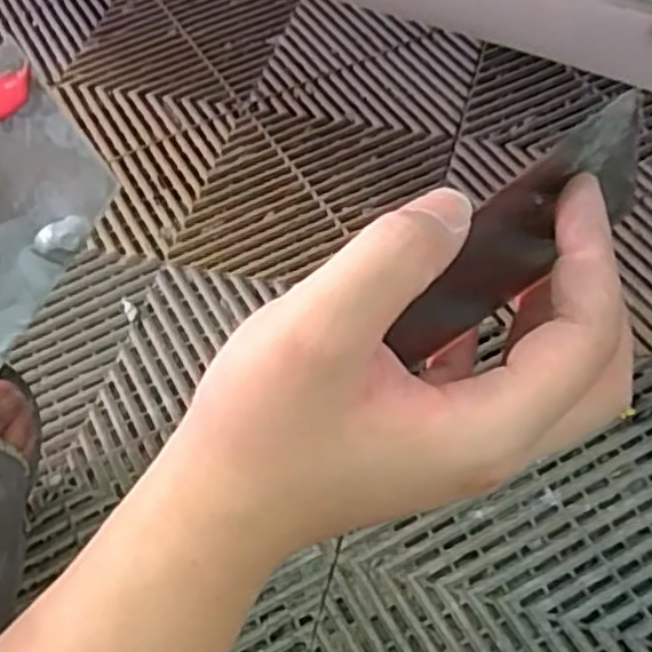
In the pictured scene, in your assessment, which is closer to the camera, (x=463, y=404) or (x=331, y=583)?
(x=463, y=404)

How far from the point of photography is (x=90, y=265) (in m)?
0.677

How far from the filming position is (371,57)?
0.819 meters

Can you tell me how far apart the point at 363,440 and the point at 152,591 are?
0.072 meters

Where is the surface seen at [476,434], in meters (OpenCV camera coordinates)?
(0.040, 0.029, 0.218)

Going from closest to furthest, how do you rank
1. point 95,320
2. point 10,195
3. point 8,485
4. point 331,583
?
point 10,195 < point 8,485 < point 331,583 < point 95,320

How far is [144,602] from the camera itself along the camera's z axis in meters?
0.217

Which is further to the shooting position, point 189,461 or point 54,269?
point 54,269

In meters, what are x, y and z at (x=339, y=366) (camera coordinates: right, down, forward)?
(0.003, 0.010, 0.204)

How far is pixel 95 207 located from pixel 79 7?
67.3cm

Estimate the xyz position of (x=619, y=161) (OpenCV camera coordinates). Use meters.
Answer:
(0.090, -0.050, 0.258)

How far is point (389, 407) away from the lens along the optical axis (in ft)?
0.703

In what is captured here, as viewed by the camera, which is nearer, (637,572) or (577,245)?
(577,245)

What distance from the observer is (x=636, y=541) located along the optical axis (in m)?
0.511

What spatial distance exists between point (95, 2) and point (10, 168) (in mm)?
671

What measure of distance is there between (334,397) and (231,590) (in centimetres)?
6.6

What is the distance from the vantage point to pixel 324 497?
218 millimetres

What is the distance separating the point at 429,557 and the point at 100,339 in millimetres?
304

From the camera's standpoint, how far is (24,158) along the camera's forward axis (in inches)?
13.98

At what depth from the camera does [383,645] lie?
486mm

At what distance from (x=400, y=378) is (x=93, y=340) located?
458mm

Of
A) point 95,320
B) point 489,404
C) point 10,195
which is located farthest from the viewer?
point 95,320

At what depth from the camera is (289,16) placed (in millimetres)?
868
